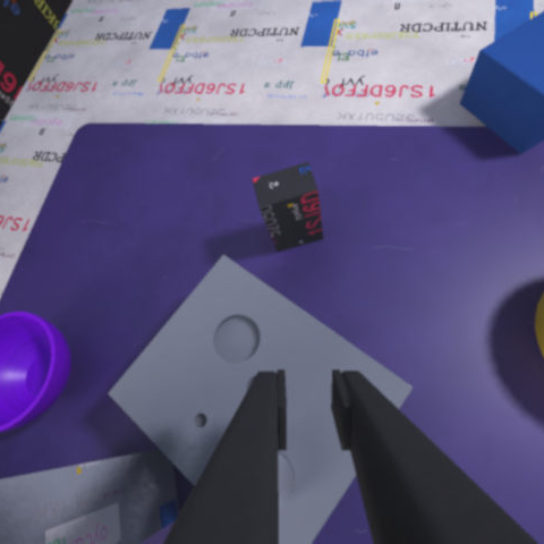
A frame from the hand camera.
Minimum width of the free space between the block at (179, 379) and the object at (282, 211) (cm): 3.6
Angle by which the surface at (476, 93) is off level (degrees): 90
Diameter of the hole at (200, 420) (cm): 0.7
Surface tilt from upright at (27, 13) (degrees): 0
